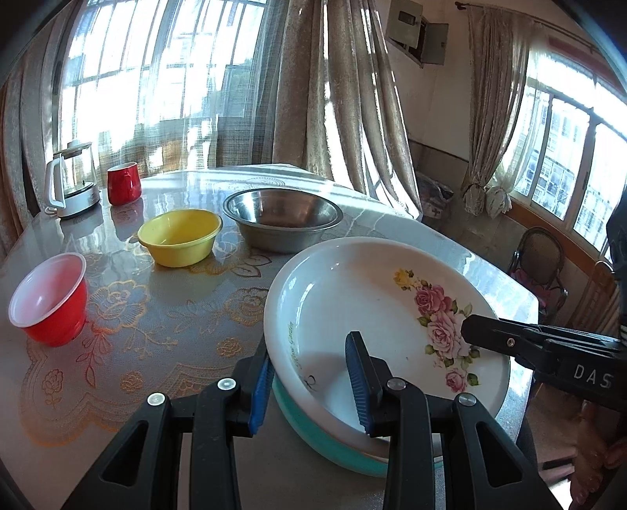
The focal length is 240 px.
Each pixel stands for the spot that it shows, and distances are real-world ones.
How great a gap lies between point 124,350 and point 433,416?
22.7cm

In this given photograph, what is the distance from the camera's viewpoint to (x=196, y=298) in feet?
0.752

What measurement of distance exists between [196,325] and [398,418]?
0.192 m

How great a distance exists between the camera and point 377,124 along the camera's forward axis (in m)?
1.031

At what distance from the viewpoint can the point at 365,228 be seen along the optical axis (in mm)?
447

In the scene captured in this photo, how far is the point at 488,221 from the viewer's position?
1.585 meters

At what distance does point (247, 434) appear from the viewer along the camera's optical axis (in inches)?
2.44

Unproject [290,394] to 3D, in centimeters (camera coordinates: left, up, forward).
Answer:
(0.8, -4.5, 8.2)

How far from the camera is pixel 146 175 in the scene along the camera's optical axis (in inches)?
31.06

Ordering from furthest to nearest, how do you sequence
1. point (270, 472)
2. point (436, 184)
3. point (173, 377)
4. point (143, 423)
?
point (436, 184)
point (173, 377)
point (270, 472)
point (143, 423)

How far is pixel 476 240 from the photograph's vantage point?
5.676ft

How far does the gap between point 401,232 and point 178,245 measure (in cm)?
40.8

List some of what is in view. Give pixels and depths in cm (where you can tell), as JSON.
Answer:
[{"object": "teal plate", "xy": [314, 436]}, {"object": "red mug", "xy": [124, 183], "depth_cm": 37.7}, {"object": "yellow bowl", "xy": [180, 235], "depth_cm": 30.8}, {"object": "chair", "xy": [541, 267]}, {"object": "glass kettle", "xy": [73, 181]}, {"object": "steel bowl", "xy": [282, 220], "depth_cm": 37.7}]

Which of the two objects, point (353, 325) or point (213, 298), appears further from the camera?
point (213, 298)

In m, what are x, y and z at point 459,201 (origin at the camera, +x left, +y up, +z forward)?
(-1.299, 0.632, 1.757)

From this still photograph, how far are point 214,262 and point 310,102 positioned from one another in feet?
3.081

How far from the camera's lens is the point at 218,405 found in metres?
0.063

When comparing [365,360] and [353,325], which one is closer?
[365,360]
